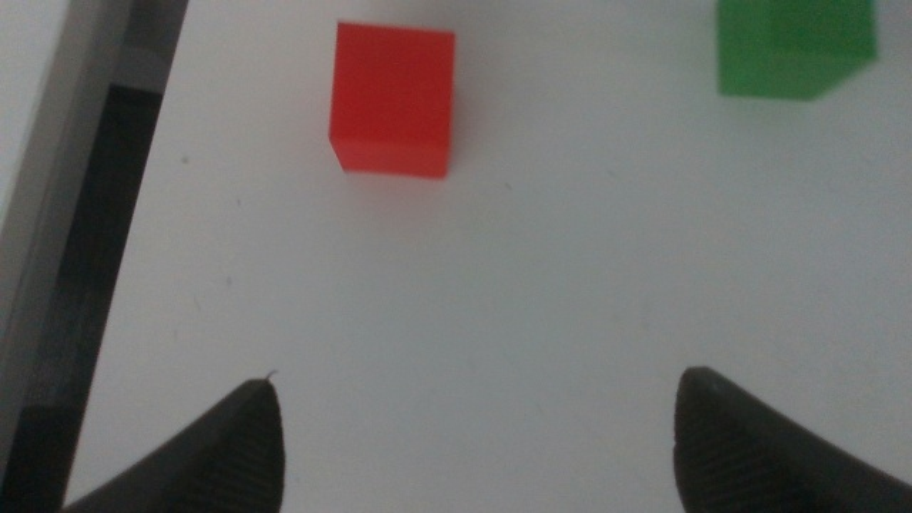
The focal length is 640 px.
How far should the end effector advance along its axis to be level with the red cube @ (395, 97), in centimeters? 17.9 centimeters.
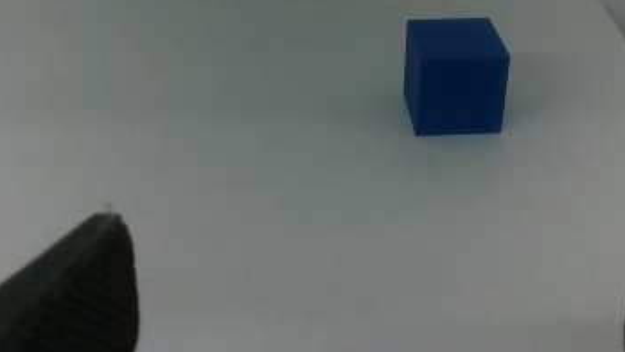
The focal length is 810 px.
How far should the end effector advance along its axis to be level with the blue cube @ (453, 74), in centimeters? 32.0 centimeters.
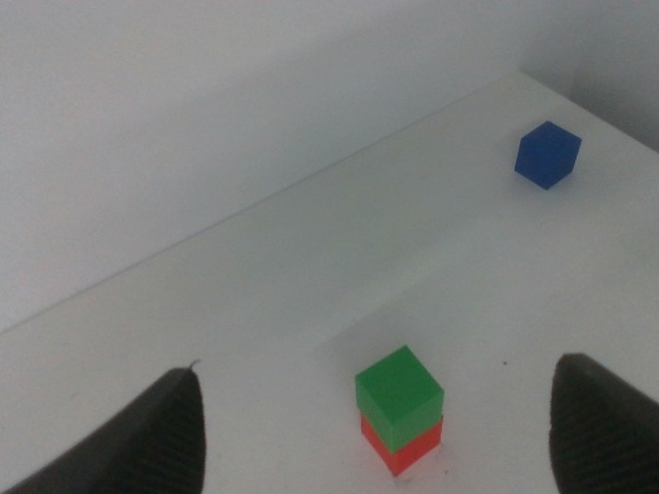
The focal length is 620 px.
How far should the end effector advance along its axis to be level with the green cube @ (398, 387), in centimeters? 30.6 centimeters.
